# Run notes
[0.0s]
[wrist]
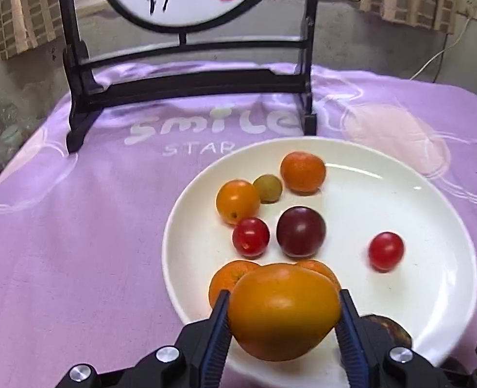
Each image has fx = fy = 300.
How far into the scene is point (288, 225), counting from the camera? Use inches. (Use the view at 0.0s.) 8.6 inches
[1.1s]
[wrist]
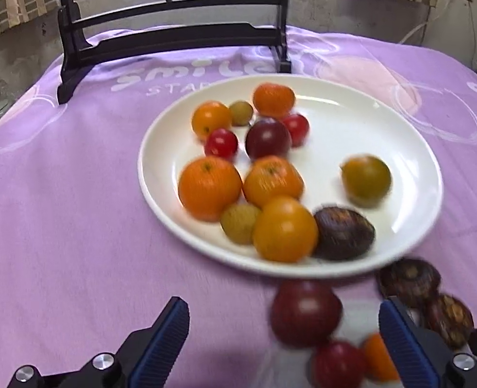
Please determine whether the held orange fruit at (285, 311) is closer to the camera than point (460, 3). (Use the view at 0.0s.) yes
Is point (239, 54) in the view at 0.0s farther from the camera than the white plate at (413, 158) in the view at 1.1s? yes
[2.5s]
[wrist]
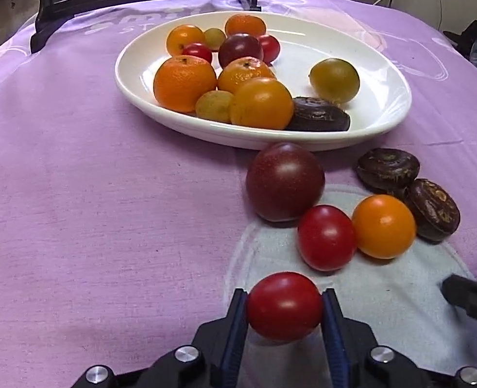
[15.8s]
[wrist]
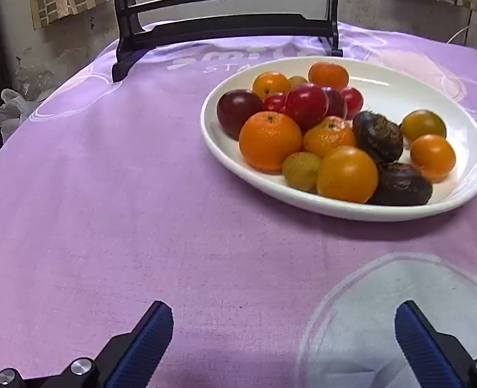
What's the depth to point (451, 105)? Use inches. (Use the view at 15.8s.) 9.6 inches
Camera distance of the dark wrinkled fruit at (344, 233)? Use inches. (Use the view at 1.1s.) 6.8 inches
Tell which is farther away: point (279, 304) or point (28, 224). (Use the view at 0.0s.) point (28, 224)
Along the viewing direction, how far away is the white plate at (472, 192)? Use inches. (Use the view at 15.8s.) 5.9 inches
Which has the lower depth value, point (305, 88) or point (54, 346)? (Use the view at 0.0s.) point (54, 346)
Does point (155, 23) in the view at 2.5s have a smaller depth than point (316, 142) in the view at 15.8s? no
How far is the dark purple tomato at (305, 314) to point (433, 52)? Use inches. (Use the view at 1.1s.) 25.9 inches
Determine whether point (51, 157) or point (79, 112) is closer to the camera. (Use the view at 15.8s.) point (51, 157)
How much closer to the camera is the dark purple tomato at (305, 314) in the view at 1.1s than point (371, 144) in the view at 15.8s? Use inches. 2.9 inches
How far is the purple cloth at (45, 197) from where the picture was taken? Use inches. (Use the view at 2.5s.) 6.5 inches
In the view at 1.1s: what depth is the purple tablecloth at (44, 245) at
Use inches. 8.3 inches
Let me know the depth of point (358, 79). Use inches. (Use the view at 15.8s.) 12.3 inches
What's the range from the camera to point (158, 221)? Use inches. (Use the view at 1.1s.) 8.9 inches
